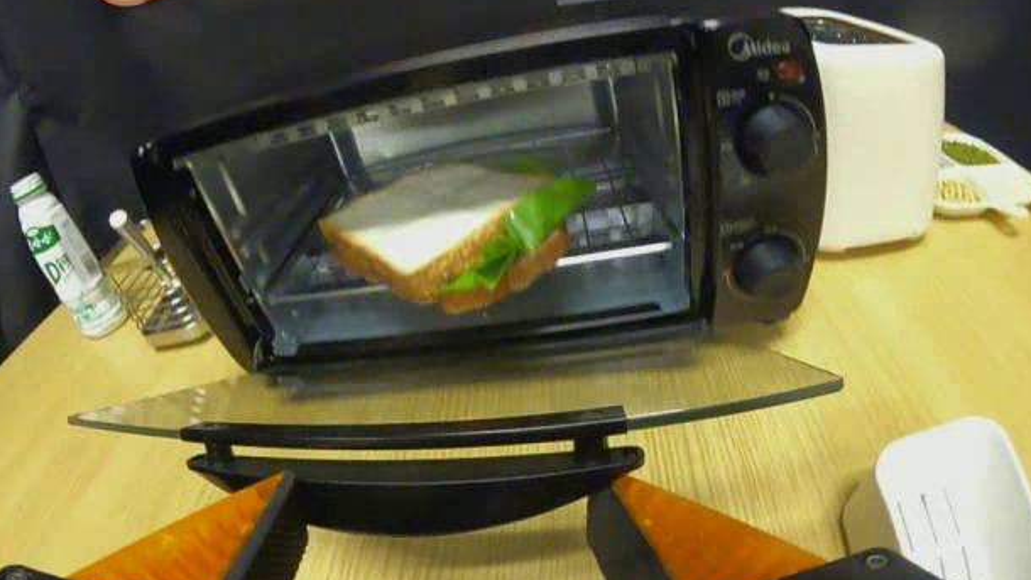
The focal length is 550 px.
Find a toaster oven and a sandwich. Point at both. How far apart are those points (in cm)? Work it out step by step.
Toaster oven: at (663, 105), depth ≈ 22.9 cm
Sandwich: at (453, 237), depth ≈ 25.2 cm
Difference across the image ≈ 11.8 cm
Depth difference = 25.2 - 22.9 = 2.3 cm
Distance = √(difference across the image² + depth difference²) = √(11.8² + 2.3²) = 12.0 cm
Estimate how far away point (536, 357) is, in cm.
29.5
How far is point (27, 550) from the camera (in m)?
0.25
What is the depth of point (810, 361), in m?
0.25
